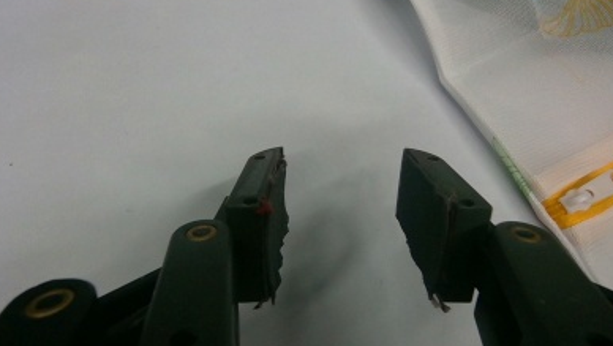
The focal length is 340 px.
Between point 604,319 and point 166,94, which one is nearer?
point 604,319

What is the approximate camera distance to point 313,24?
0.17 metres

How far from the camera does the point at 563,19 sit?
157 mm

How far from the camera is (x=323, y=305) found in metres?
0.12

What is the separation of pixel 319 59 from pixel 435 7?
61 mm

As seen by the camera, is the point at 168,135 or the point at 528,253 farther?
the point at 168,135

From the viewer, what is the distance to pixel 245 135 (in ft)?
0.46

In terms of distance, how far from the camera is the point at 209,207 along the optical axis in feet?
0.42

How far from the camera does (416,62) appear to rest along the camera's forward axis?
161 millimetres

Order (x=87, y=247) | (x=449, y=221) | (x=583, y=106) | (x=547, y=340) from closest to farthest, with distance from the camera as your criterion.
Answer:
1. (x=547, y=340)
2. (x=449, y=221)
3. (x=87, y=247)
4. (x=583, y=106)

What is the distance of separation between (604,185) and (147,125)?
186 mm

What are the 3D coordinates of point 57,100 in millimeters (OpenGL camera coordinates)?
(-105, 31, -144)

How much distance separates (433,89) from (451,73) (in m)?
0.01

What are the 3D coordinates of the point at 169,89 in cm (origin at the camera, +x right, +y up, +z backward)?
(-5.9, 3.6, -14.8)

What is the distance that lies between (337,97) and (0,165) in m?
0.14

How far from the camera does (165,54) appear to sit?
15.5 cm

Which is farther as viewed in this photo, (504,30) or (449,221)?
(504,30)

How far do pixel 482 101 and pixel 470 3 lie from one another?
0.161 ft

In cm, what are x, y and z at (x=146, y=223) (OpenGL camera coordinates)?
(-5.8, -1.8, -12.6)

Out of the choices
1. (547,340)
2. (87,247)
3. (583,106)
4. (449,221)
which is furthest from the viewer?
(583,106)

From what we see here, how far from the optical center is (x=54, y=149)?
135mm

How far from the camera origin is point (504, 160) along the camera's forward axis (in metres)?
0.14

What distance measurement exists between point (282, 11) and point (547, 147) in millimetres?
136
